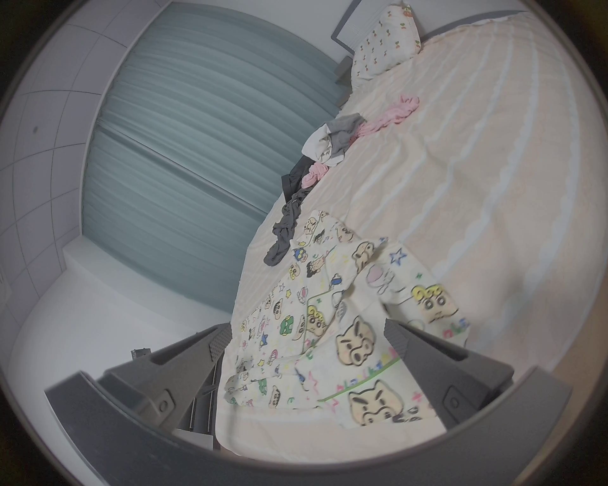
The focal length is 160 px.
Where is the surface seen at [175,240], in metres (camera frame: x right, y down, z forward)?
(-1.491, -0.035, 1.614)

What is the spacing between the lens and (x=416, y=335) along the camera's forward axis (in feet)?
0.200

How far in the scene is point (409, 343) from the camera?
6.2 centimetres

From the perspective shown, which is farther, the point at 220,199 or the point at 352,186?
the point at 220,199

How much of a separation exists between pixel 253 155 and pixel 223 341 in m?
1.631

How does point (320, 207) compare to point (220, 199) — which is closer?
point (320, 207)

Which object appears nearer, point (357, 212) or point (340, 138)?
point (357, 212)

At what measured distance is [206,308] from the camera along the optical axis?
2.049 metres

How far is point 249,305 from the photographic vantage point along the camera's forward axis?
65.0cm

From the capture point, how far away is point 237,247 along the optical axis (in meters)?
1.814

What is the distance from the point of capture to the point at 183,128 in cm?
111.8

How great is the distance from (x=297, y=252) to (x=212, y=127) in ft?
5.118

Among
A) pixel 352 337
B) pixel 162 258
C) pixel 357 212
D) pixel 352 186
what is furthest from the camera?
pixel 162 258

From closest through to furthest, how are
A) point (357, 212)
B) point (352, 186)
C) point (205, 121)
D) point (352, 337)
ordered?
point (352, 337) < point (357, 212) < point (352, 186) < point (205, 121)

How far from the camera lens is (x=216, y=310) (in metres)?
2.133

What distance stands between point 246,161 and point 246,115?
0.431 meters

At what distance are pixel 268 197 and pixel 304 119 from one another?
2.735 ft

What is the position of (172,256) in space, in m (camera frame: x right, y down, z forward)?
(-1.618, 0.158, 1.678)

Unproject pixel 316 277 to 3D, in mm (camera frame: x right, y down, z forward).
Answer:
(27, 70, 326)

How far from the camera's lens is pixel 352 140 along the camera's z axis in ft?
1.628

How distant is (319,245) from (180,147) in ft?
5.701

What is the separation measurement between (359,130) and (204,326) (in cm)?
255.1

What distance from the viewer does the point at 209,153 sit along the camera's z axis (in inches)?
51.01
